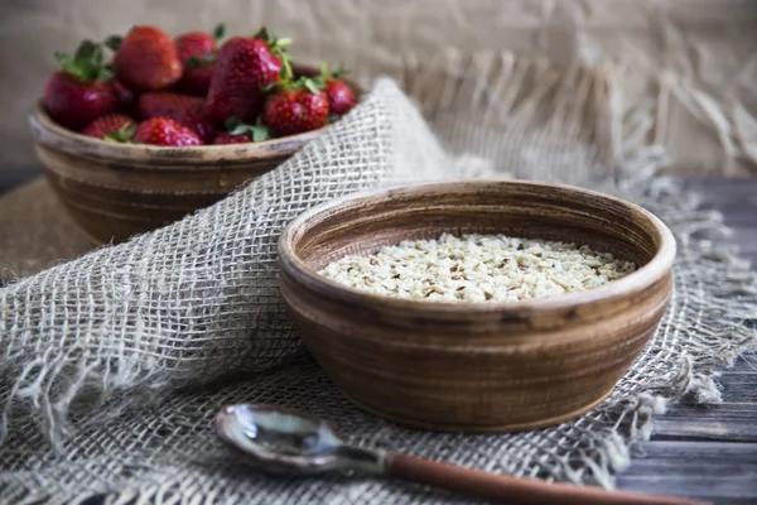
Where along the depth axis is the brown clay bowl located at column 476, row 337, counting from the camera?

49.8 cm

Is the bowl of strawberry located at column 174, row 121 farther from the camera than the spot at column 601, row 134, or is it the other way around?

the spot at column 601, row 134

Who is nearer to the camera, the spot at column 669, row 383 or the spot at column 105, row 72?

the spot at column 669, row 383

What's the spatial distance between the bowl of strawberry located at column 174, row 121 and the brown clay bowl located at column 476, row 337?

23.3 cm

distance from camera to the red strawberry located at column 245, row 76?

65.9 cm

How far is the spot at column 369, row 390 from me, looking through this camera?

52.8 cm

